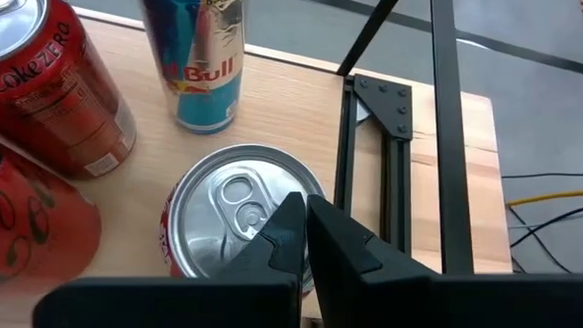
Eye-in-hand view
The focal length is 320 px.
Tell me the distance from the viewpoint to the spot at pixel x=368, y=171.
A. 14.6 cm
B. 30.7 cm
=> B. 30.7 cm
Range to the spot at pixel x=56, y=212?
A. 14.6 cm
B. 6.7 cm
=> A. 14.6 cm
Now determine: the spot at pixel x=441, y=160 or the spot at pixel x=395, y=119, which is farther from the camera?
A. the spot at pixel x=395, y=119
B. the spot at pixel x=441, y=160
=> A. the spot at pixel x=395, y=119
Tell me if the spot at pixel x=486, y=31 is beyond 81 cm from the camera.
A. No
B. Yes
=> B. Yes
Please tell me the depth of the spot at pixel x=28, y=269 as seen from the camera.
A. 6.8 cm
B. 13.8 cm
=> B. 13.8 cm
the depth at the spot at pixel x=276, y=186?
A. 11.6 cm
B. 5.9 cm
=> A. 11.6 cm
Between the spot at pixel x=368, y=171 and the spot at pixel x=395, y=119, how far is it?
A. 5.6 cm
B. 9.4 cm
C. 3.3 cm
=> A. 5.6 cm
